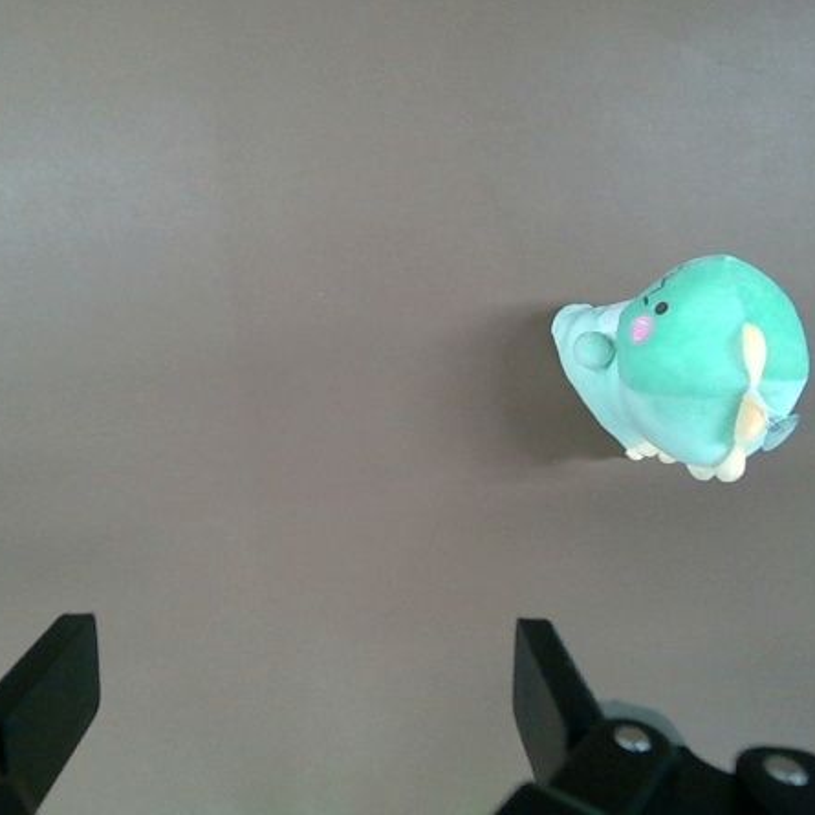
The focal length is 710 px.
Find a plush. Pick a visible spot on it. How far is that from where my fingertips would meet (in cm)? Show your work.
Where the fingertips would meet: at (313, 636), depth ≈ 16.4 cm
Plush: at (691, 370), depth ≈ 39.7 cm
Forward = object depth − fingertip depth = 39.7 − 16.4 = 23.3 cm
Right of the fingertips ≈ 19.7 cm
Down from the fingertips ≈ -6.4 cm
Straight-line distance = √(forward² + right² + down²) = √(23.3² + 19.7² + (-6.4)²) = 31.2 cm
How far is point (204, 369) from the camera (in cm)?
57.3
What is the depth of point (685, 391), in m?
0.401
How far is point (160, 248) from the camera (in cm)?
55.7
